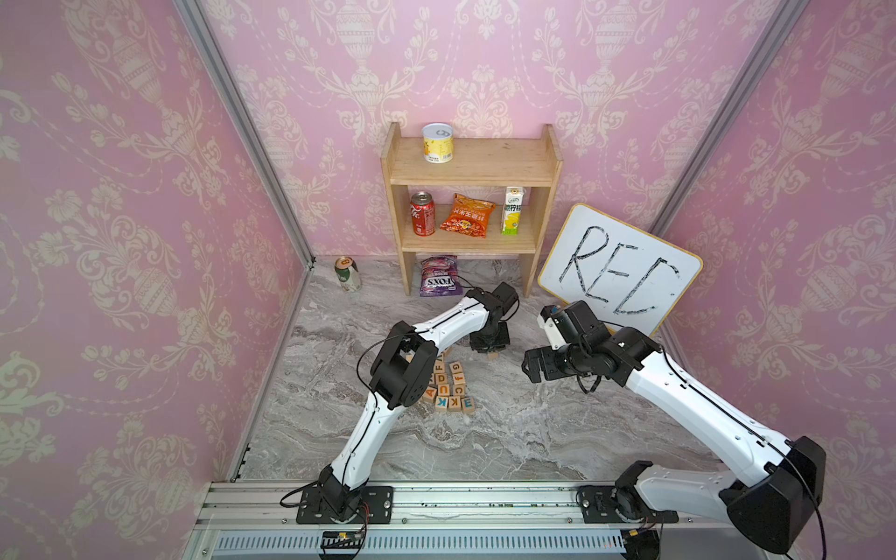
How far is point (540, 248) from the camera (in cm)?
95.1
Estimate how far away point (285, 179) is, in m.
1.028
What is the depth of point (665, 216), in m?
1.089
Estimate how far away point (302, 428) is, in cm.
86.5
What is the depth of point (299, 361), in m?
0.985
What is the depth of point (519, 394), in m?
0.916
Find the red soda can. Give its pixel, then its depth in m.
(423, 206), 0.911 m
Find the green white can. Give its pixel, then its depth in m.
(347, 272), 1.063 m
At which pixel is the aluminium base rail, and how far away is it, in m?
(592, 514), 0.738 m
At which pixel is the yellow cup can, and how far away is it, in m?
(437, 137), 0.802 m
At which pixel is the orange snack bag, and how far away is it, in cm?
(469, 216), 98.6 cm
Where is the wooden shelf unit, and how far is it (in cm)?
(535, 164), 84.2 cm
